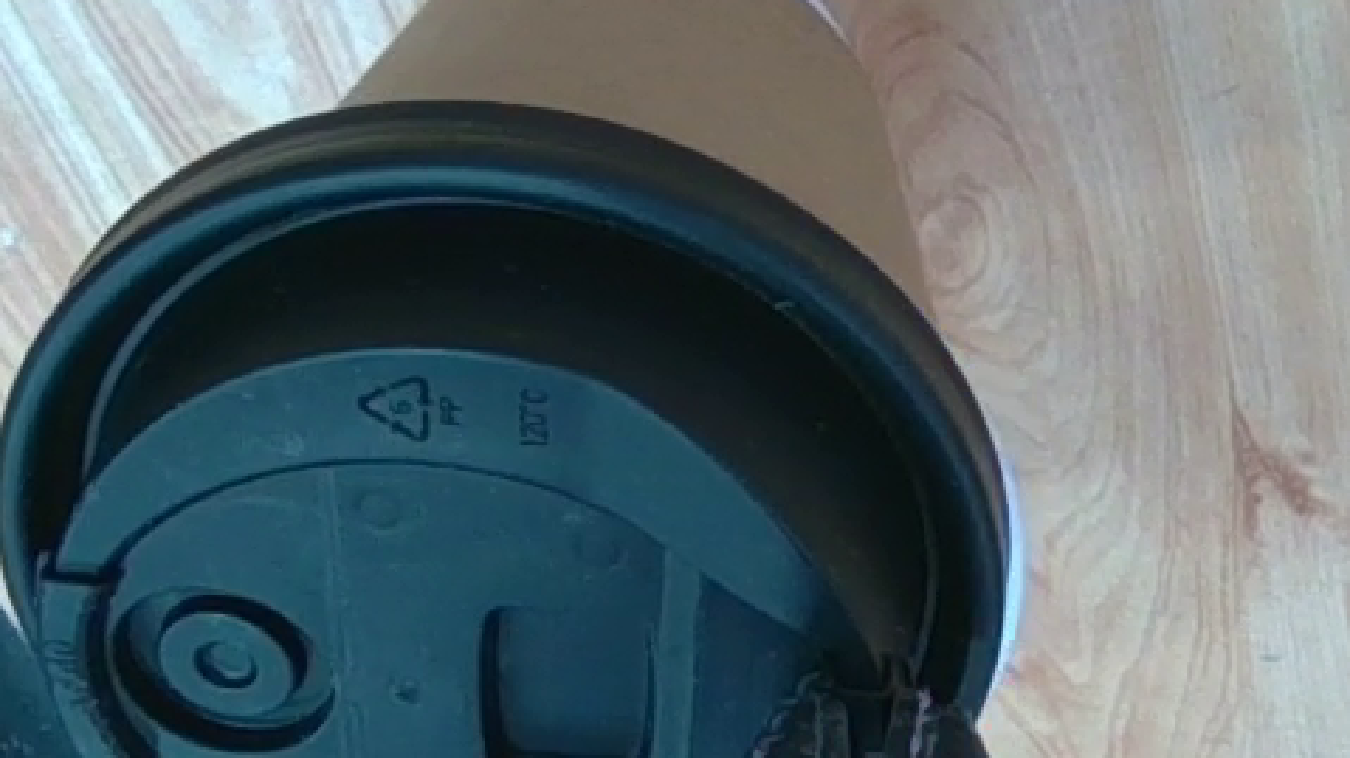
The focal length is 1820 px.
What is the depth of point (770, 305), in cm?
14.3
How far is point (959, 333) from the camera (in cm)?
26.1
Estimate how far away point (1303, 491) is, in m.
0.278
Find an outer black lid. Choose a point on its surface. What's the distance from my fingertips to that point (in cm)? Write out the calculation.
Where the fingertips would meet: pixel (848, 730), depth ≈ 14.9 cm
Outer black lid: pixel (497, 446), depth ≈ 13.4 cm
Ahead = object depth − fingertip depth = 13.4 − 14.9 = -1.5 cm
Right of the fingertips ≈ -2.6 cm
Down from the fingertips ≈ -2.3 cm
Total distance = √(ahead² + right² + down²) = √((-1.5)² + (-2.6)² + (-2.3)²) = 3.8 cm
